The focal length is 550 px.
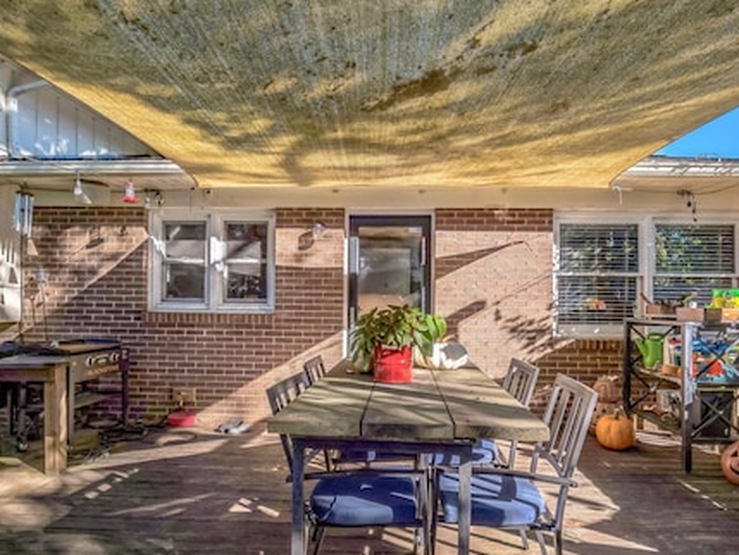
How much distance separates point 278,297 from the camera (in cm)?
586

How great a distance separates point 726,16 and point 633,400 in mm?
4144

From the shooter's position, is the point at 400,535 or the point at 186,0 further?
the point at 400,535

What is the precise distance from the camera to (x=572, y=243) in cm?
567

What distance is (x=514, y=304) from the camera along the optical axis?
5.59 metres

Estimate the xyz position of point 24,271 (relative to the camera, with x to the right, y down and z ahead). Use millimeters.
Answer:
(-3633, -74, 6095)

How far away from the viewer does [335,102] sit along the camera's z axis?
8.97 ft

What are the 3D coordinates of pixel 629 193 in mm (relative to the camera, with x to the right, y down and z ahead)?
(2677, -860, 5510)

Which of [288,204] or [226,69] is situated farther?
[288,204]

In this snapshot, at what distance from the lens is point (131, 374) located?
6013 mm

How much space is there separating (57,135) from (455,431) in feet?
20.7

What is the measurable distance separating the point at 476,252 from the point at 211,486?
10.6 ft

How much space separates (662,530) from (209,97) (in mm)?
3495

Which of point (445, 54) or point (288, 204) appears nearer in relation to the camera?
point (445, 54)

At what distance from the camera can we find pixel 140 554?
122 inches

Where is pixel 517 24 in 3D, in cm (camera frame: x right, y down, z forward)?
(55, -93, 198)

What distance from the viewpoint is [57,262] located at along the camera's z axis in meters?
6.06

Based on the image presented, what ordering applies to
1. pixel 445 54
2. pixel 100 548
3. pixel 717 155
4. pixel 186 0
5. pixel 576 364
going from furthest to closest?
1. pixel 576 364
2. pixel 717 155
3. pixel 100 548
4. pixel 445 54
5. pixel 186 0

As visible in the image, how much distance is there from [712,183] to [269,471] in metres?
4.73

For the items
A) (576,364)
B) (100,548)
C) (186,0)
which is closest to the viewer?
(186,0)

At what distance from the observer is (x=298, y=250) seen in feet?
19.1

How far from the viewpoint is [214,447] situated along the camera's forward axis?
5049mm

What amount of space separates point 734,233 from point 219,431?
18.2 ft
